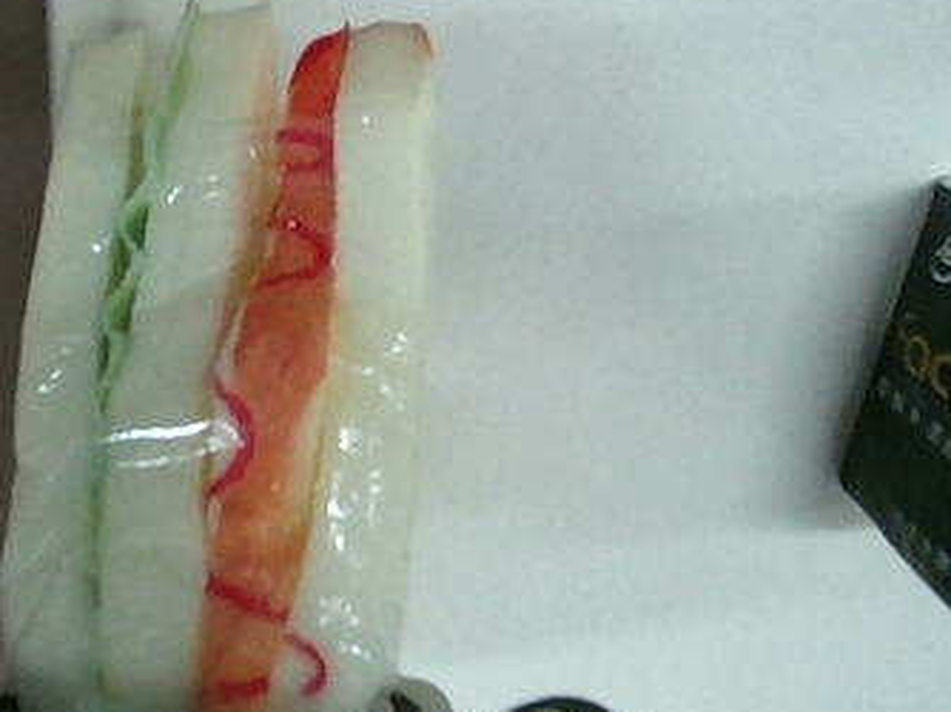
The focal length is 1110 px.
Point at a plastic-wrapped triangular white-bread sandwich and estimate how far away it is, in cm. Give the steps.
Position in the image: (206, 548)
Opposite edges: (17, 422), (414, 458)
Apparent size = √((414 - 17)² + (458 - 422)²) = 399 px
Physical size ≈ 4.7 cm
Distance from the camera = focal length · physical size / apparent size = 1110 · 4.7 / 399 = 13.1 cm
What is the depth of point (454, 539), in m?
0.250
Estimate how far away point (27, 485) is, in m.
0.129
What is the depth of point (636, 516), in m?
0.251
